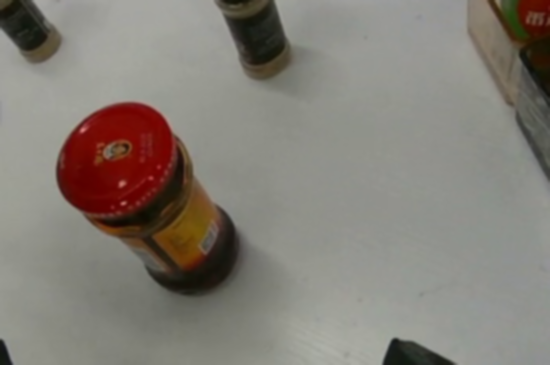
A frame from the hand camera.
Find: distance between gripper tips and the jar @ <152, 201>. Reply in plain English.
My estimate: 6.7 inches.

